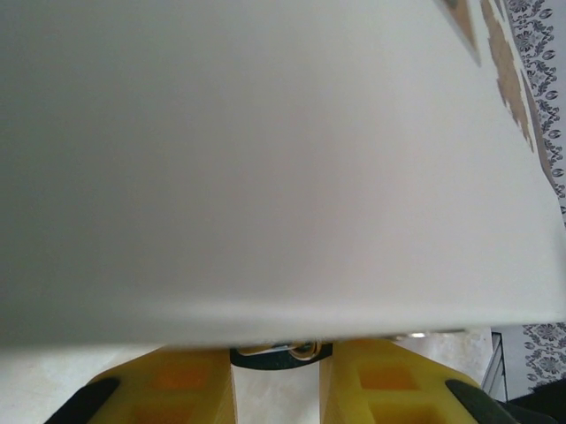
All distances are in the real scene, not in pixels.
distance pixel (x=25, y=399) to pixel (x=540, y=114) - 685 millimeters
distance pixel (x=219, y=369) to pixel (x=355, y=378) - 26 millimeters
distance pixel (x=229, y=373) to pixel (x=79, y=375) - 74 millimeters
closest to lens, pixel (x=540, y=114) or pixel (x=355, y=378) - pixel (x=355, y=378)
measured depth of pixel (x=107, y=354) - 118 millimeters
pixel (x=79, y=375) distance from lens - 111 millimeters
